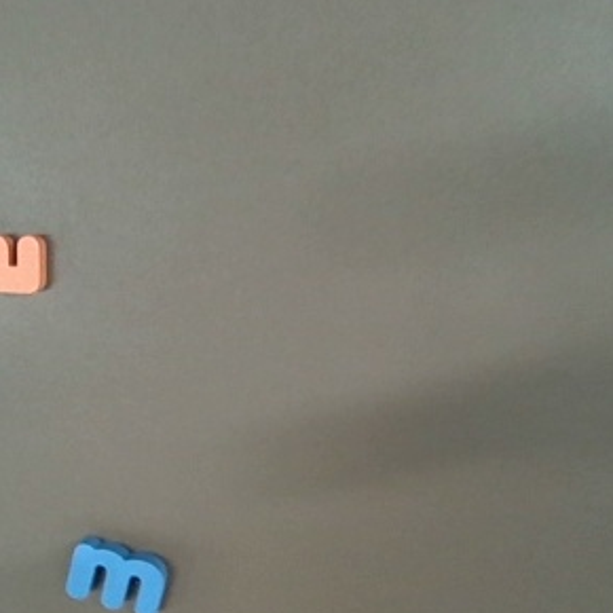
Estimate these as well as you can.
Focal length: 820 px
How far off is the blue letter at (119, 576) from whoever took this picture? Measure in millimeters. Around 315 millimeters.
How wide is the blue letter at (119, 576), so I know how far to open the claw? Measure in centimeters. It's about 2.6 centimeters across.
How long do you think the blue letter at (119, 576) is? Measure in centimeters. Around 3.7 centimeters long.
